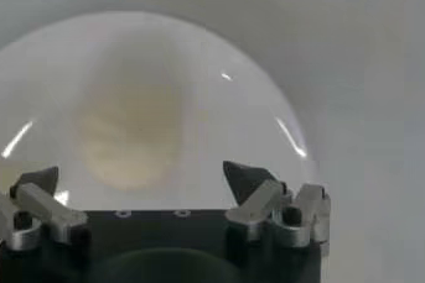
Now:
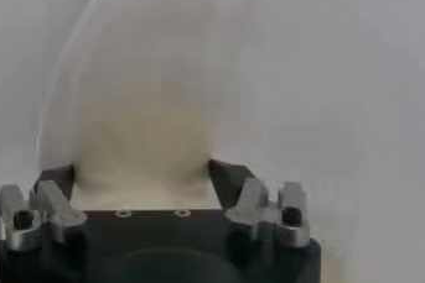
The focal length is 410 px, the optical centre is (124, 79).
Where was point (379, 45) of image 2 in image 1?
[202, 137]
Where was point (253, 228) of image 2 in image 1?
on the gripper
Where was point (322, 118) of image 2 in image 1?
[152, 193]
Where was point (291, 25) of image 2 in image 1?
[131, 116]
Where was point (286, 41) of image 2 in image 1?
[126, 129]
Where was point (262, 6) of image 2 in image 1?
[106, 99]
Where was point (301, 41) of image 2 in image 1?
[138, 129]
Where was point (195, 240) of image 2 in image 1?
on the gripper
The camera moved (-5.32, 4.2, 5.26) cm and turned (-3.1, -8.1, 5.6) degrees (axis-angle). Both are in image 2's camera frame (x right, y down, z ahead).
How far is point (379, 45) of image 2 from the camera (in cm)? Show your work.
In image 1: (202, 137)
Lens distortion: small
With the camera's turn undone = (202, 137) rotated by (3.1, 8.1, -5.6) degrees = (268, 105)
Parallax in x = 268 - 379 = -111 px
Pixels from centre = 268 - 124 = 144 px
Depth = (focal length × move right - pixels from centre × move ahead) / parallax = (410 × (-5.32) - 144 × 5.26) / (-111) = (-2181.2 - 757.44) / (-111) = -2938.64 / (-111) = 26.5 cm
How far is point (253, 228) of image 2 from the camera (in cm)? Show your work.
In image 1: it moves with the camera, so can't triangulate
Depth ≈ 15.3 cm
